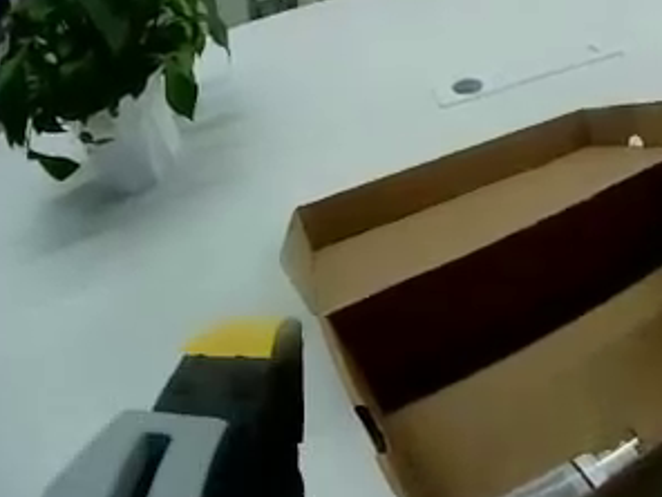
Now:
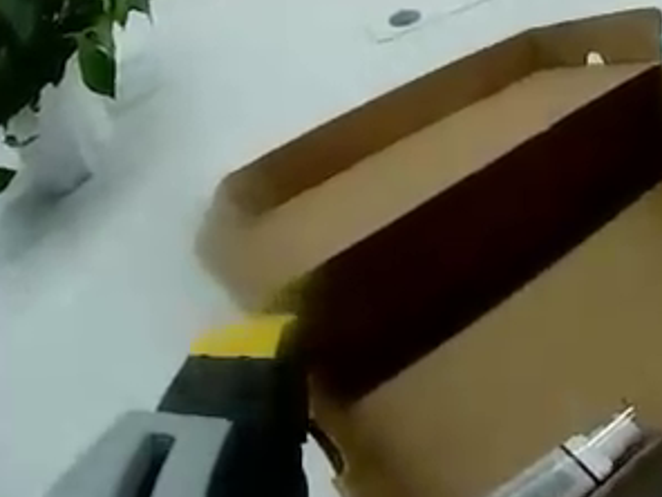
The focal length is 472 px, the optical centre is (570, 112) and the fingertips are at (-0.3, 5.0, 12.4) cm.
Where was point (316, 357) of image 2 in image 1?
[361, 373]
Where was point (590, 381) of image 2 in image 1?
[603, 413]
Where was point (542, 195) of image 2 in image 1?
[578, 254]
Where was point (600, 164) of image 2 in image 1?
[631, 233]
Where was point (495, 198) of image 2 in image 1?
[538, 252]
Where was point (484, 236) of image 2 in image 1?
[525, 283]
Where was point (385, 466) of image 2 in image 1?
[413, 468]
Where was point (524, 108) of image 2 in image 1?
[569, 179]
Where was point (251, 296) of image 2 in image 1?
[316, 315]
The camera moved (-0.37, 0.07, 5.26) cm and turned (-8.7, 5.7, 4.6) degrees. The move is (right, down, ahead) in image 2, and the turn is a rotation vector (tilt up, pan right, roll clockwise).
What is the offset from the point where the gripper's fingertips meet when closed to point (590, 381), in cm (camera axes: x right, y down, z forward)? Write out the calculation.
Same point in image 1: (603, 413)
Lens distortion: too large to triangulate
Depth: about 23.2 cm
Right of the camera: about 1.1 cm
Down from the camera: about 14.9 cm
Offset = (right, down, depth) - fingertips = (1.1, 14.9, 23.2) - (-0.3, 5.0, 12.4) = (1.4, 9.9, 10.8) cm
Between the fingers? no
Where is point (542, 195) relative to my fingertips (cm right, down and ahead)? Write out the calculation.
Same point in image 1: (578, 254)
Lens distortion: too large to triangulate
Depth: about 28.4 cm
Right of the camera = (x - centre x) * depth / focal length = (542 - 570) * 28.4 / 472 = -1.7 cm
Down from the camera = (y - centre y) * depth / focal length = (195 - 112) * 28.4 / 472 = 5.0 cm
Offset = (right, down, depth) - fingertips = (-1.7, 5.0, 28.4) - (-0.3, 5.0, 12.4) = (-1.4, 0.0, 16.0) cm
Between the fingers? no
